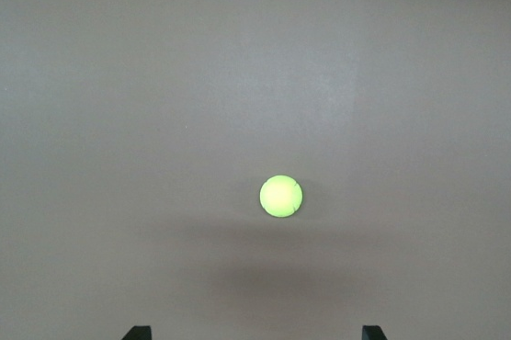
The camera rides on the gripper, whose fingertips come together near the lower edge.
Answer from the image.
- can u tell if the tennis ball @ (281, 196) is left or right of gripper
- right
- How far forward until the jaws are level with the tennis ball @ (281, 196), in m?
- approx. 0.381 metres
